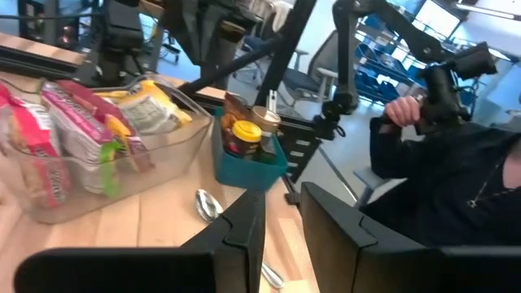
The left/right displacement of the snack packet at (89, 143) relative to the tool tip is 20 centimeters left.
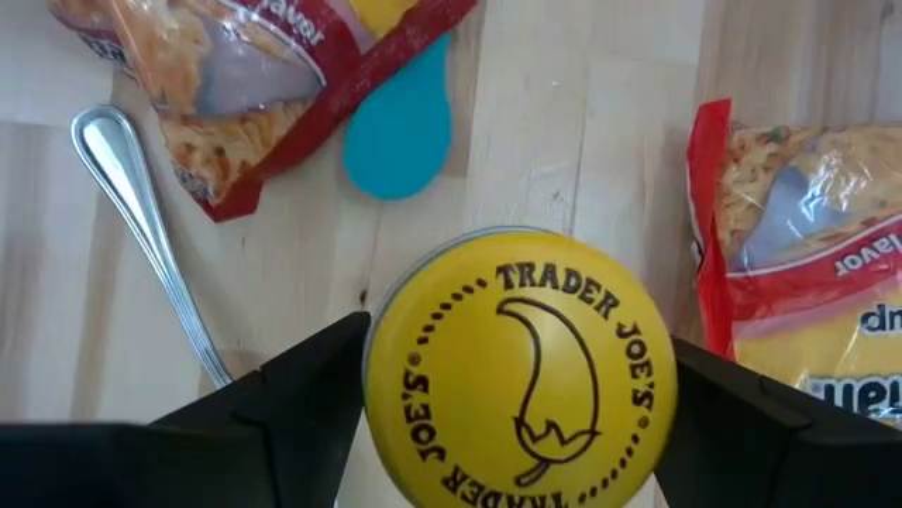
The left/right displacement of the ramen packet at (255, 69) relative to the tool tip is 7 centimeters left.
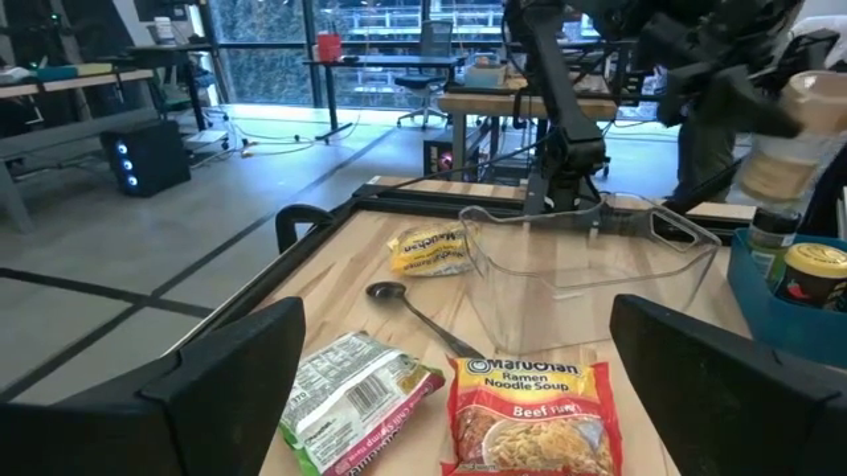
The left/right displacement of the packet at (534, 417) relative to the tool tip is 7 centimeters right.
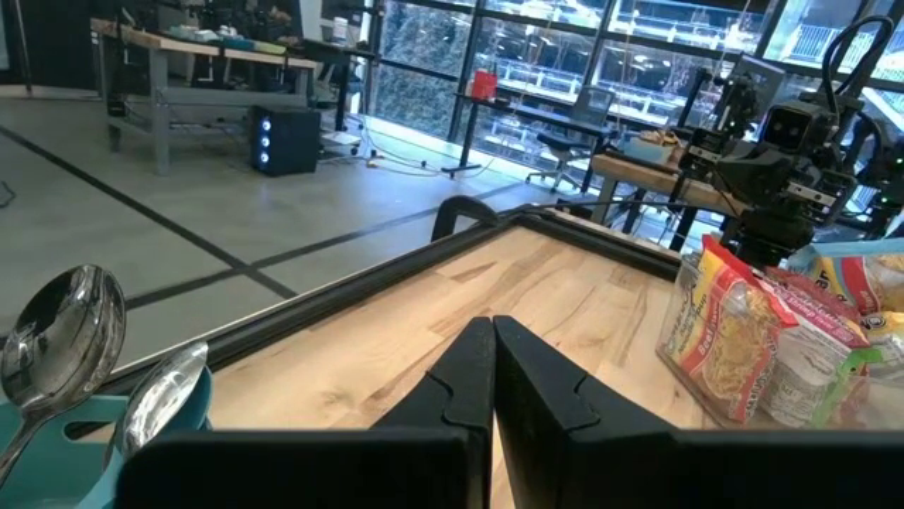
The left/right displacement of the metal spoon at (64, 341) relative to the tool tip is 19 centimeters left.
